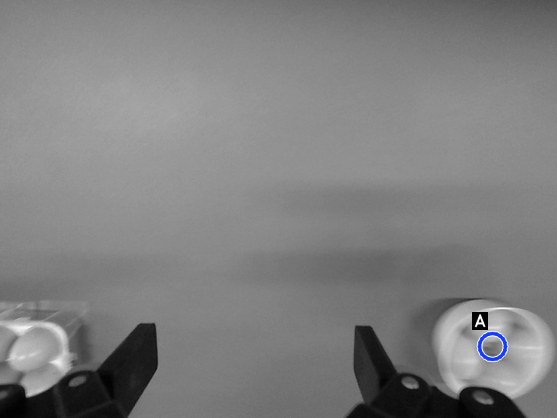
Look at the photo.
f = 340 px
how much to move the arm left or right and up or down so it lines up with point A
Right by 26.5 cm and down by 12.9 cm

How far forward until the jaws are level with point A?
Roughly 21.8 cm

